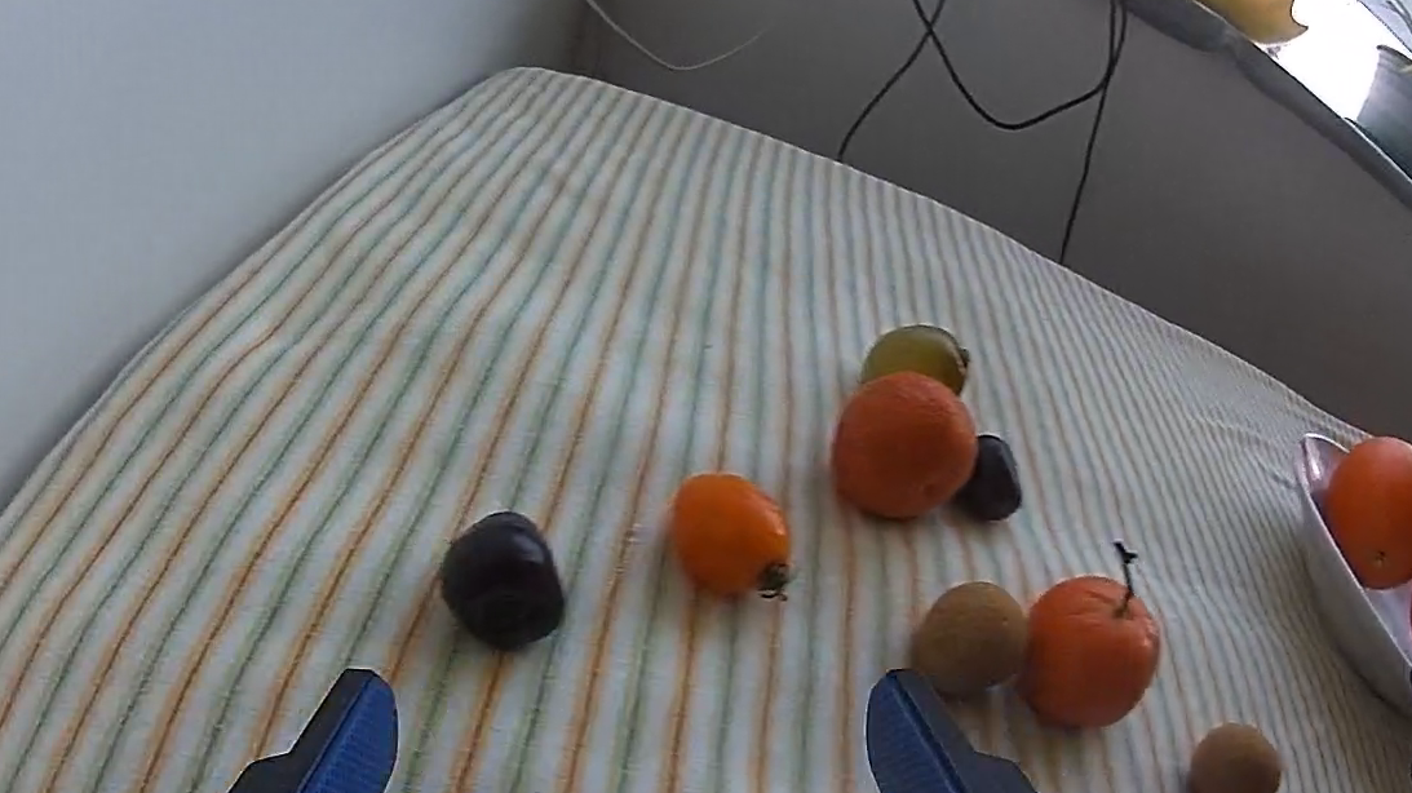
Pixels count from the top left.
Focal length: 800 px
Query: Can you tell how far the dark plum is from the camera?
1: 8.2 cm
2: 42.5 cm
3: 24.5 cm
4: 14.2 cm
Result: 4
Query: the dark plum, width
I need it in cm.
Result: 2.2 cm.
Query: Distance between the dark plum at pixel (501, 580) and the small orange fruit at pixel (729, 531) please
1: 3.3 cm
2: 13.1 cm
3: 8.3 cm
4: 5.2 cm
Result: 4
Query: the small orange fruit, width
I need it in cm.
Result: 2.6 cm.
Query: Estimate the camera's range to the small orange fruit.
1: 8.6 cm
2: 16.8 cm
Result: 2
